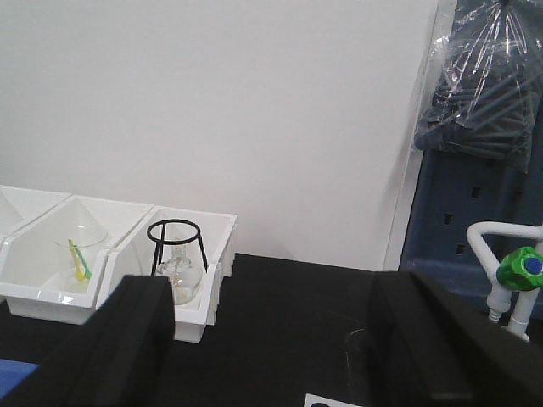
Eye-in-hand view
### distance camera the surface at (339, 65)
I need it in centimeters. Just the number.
71.2

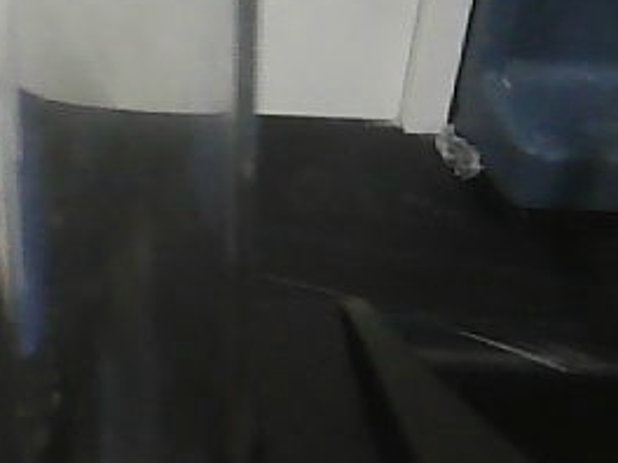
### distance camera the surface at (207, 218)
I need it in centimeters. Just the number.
8.9

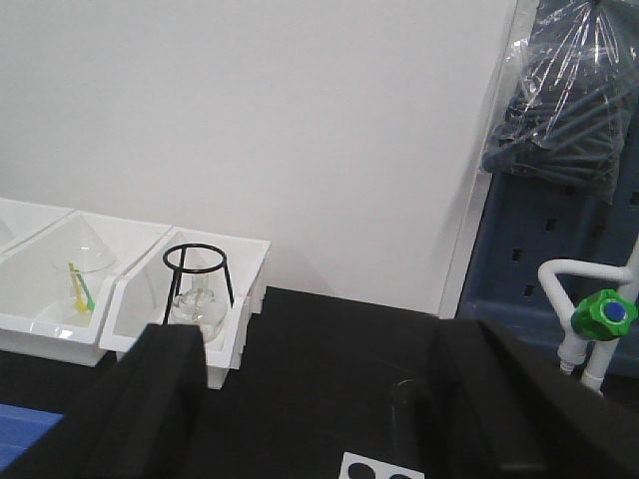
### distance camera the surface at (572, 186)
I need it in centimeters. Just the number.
70.8

